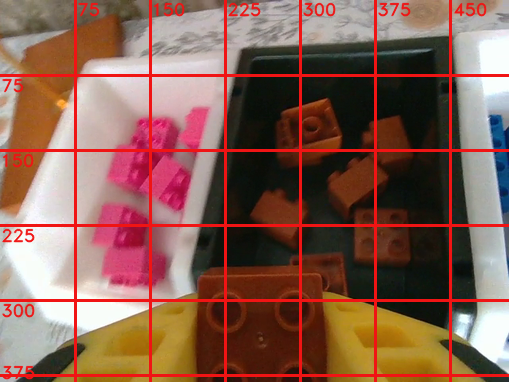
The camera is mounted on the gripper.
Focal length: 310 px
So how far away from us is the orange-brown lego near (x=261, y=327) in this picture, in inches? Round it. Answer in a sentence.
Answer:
I'd say 3 inches.
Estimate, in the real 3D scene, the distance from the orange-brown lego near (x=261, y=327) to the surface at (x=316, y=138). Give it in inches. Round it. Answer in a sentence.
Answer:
I get 6 inches.
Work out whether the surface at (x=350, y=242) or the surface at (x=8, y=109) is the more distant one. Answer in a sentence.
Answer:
The more distant is the surface at (x=8, y=109).
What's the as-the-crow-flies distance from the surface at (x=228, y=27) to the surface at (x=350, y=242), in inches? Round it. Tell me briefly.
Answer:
Straight line: 10 inches.
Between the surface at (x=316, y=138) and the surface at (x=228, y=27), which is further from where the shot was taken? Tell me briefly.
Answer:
The surface at (x=228, y=27).
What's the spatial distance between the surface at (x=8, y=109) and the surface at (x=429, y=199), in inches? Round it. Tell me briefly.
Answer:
Just about 17 inches.
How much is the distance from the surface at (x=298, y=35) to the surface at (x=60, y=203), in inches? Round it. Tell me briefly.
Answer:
Around 10 inches.
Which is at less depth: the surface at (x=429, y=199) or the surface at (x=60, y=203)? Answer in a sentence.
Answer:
Pretty sure it's the surface at (x=429, y=199).
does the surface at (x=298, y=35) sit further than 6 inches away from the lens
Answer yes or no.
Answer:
yes
